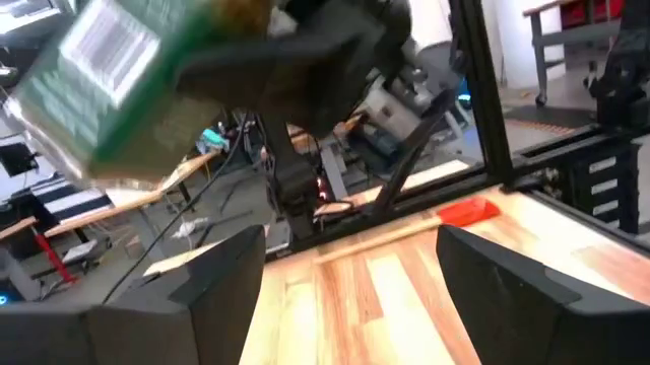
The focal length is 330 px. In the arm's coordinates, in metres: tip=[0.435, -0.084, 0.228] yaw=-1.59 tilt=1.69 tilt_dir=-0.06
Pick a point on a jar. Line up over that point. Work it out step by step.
Jar: at (112, 70)
Where the gripper would land: below the picture
Error right in the picture ≈ -0.054 m
Error up in the picture ≈ 0.003 m
Picture right, in the arm's axes = (cos(yaw), sin(yaw)) = (cos(-1.59), sin(-1.59)) = (-0.019, -1.000)
Picture up, in the arm's axes = (-sin(yaw), cos(yaw)) = (1.000, -0.019)
Move = error right × picture right + error up × picture up = -0.054 × (-0.019, -1.000) + 0.003 × (1.000, -0.019) = (0.004, 0.054) m
New position = tip + move = (0.435, -0.084) + (0.004, 0.054) = (0.439, -0.030) m
Length of the move = √(0.004² + 0.054²) = 0.054 m
Lined up before the move (within 0.02 m)? 0.054 ≥ 0.02, so no
